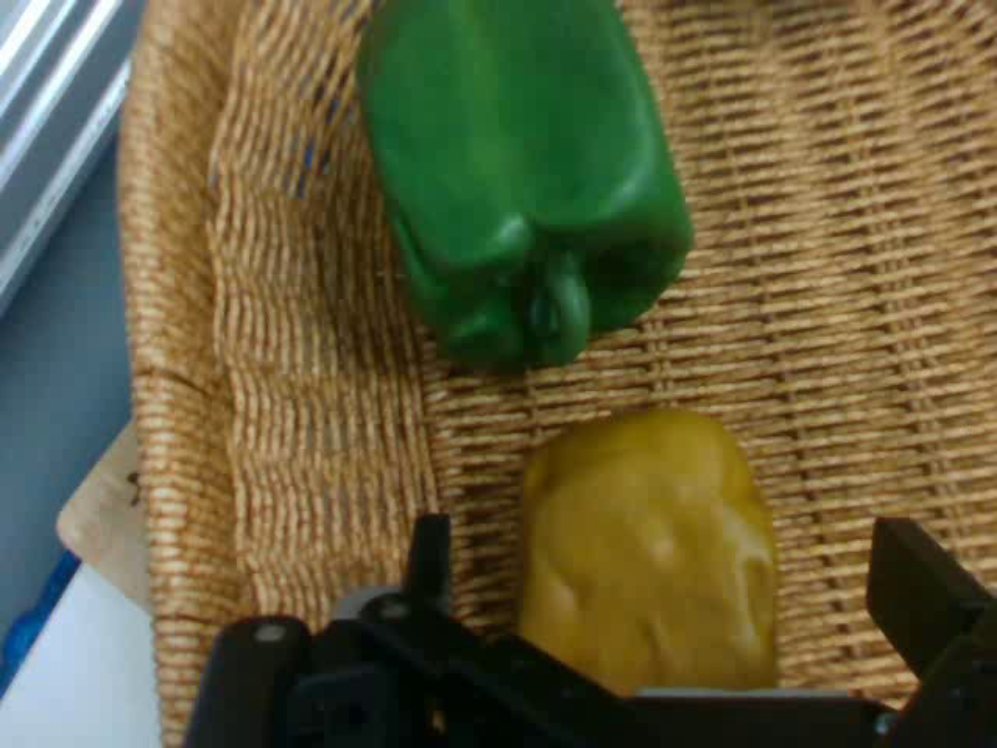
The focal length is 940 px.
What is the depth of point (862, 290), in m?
0.241
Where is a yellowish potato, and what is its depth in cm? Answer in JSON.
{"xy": [651, 544], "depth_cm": 18.5}
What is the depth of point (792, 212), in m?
0.247
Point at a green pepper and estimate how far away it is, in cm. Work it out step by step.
Pixel: (524, 170)
Edges: (385, 208), (662, 128)
Apparent size = √((662 - 385)² + (208 - 128)²) = 288 px
Physical size ≈ 5.8 cm
Depth = focal length × physical size / apparent size = 940 × 5.8 / 288 = 18.9 cm
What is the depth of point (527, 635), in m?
0.187
